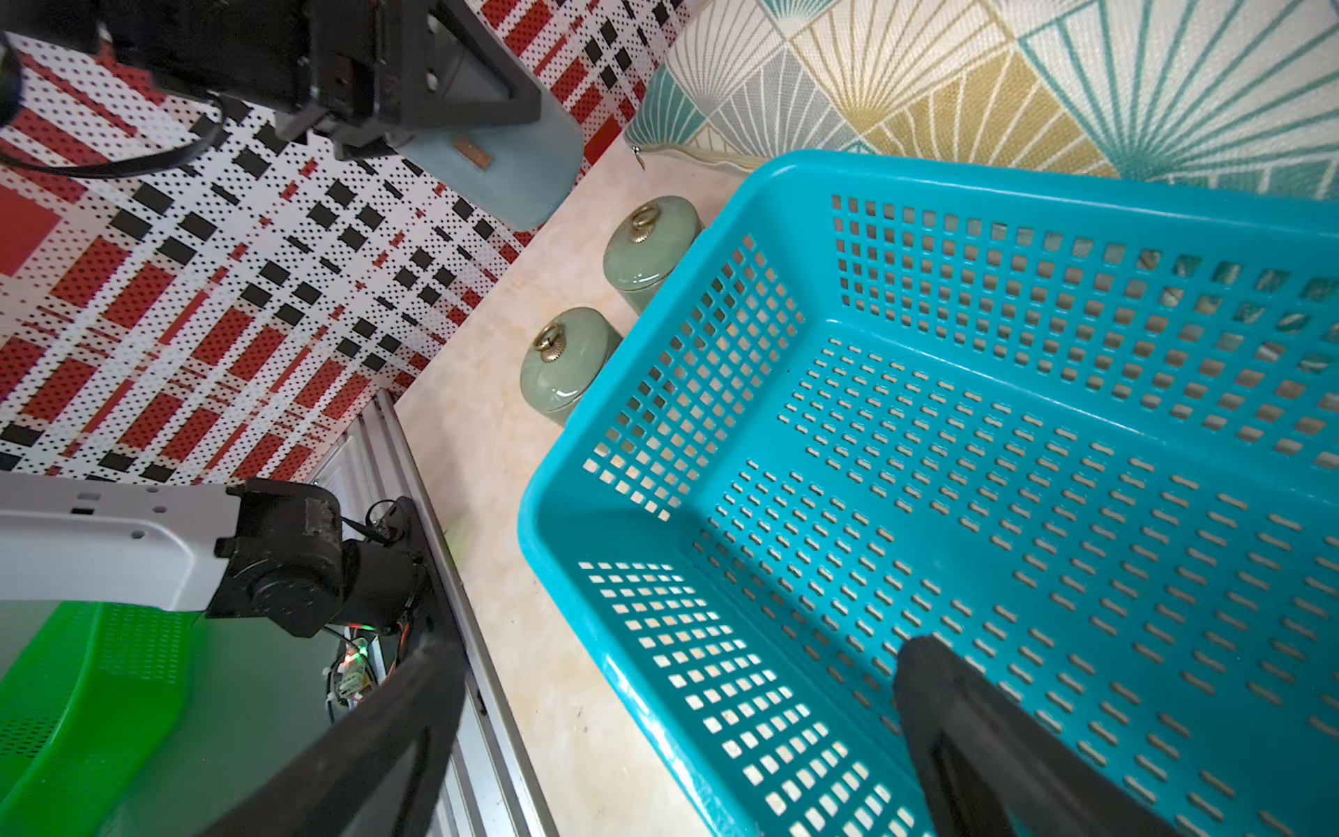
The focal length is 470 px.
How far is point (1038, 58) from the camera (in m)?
0.192
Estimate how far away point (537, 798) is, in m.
0.300
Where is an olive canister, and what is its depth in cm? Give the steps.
Location: (653, 236)
Edges: (616, 289), (682, 198)
Span in pixels = sqrt((682 - 616)^2 + (289 - 198)^2) = 112 px
Real span: about 7.8 cm
Distance from the camera = focal length * real span / span in pixels = 470 * 7.8 / 112 = 32.7 cm
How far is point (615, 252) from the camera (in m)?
0.349
